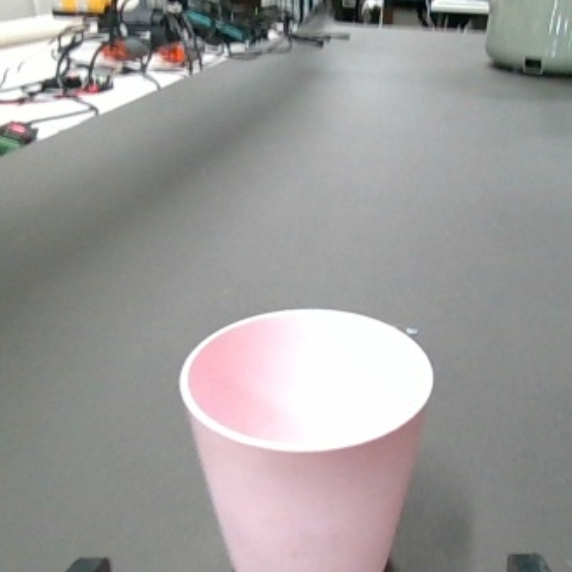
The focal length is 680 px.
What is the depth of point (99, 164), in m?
0.65
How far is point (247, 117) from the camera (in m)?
0.84
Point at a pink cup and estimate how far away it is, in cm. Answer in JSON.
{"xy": [306, 400], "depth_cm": 24.2}
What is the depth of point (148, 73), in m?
1.11
